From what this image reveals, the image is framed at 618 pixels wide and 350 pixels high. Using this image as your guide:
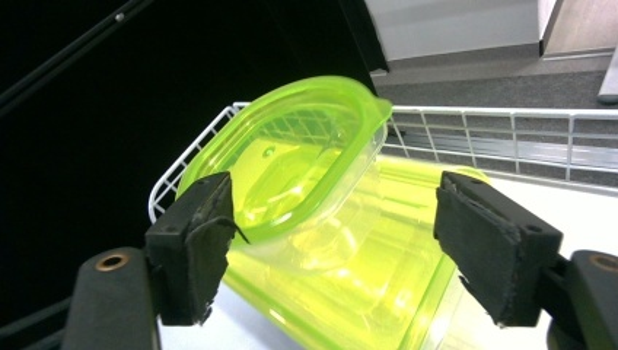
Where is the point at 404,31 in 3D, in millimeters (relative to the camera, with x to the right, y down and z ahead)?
(528, -787, 1734)

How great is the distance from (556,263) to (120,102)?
120.5cm

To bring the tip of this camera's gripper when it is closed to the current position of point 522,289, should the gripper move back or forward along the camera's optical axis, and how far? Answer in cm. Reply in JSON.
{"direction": "back", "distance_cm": 4.3}

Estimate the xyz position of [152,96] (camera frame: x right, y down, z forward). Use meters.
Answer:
(-0.543, -0.270, 1.098)

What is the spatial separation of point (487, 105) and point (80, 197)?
163.9cm

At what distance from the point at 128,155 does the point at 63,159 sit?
18.4cm

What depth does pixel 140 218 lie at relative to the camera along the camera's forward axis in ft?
3.866

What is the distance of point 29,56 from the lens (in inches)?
34.05

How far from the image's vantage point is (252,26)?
128.8 centimetres

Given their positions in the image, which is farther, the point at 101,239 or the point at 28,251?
the point at 101,239

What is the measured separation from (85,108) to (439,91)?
152.6cm

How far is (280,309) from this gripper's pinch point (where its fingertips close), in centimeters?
8.2

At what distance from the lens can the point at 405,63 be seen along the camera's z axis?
6.167ft

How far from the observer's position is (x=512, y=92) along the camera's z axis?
4.566 feet

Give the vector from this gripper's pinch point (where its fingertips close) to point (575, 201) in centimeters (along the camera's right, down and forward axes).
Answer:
(29.4, 2.5, 24.4)

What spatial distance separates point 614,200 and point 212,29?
1227 millimetres

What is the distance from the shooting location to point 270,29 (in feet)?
4.412

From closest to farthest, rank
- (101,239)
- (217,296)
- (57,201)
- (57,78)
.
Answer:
(217,296)
(57,78)
(57,201)
(101,239)

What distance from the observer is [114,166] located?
42.33 inches

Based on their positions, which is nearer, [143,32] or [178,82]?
[143,32]

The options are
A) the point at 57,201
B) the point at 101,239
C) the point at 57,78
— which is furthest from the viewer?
the point at 101,239

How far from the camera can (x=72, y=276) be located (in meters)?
1.066

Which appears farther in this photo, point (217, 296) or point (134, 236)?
point (134, 236)

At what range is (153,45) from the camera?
105.9 centimetres

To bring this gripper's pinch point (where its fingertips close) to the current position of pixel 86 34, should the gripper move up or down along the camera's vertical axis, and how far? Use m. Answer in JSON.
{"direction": "up", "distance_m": 0.420}

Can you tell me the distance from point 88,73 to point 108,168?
306mm

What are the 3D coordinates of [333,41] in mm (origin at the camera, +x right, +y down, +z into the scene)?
(103, -557, 1324)
